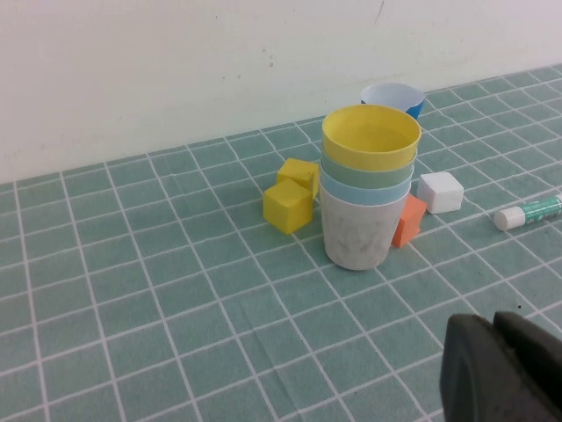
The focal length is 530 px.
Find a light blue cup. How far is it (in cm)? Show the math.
Pixel: (402, 97)
Edges: (365, 88), (422, 105)
Size in pixels = sqrt((422 - 365)^2 + (105 - 88)^2) = 59 px
Real size: about 5.5 cm
Depth = focal length * real size / size in pixels = 530 * 5.5 / 59 = 49.4 cm
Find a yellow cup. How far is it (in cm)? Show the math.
Pixel: (367, 136)
Edges: (323, 138), (419, 138)
Size in pixels = 419 - 323 = 96 px
Real size: about 7.5 cm
Depth = focal length * real size / size in pixels = 530 * 7.5 / 96 = 41.4 cm
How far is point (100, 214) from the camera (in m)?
0.554
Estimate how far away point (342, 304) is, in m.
0.456
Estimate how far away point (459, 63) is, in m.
0.785
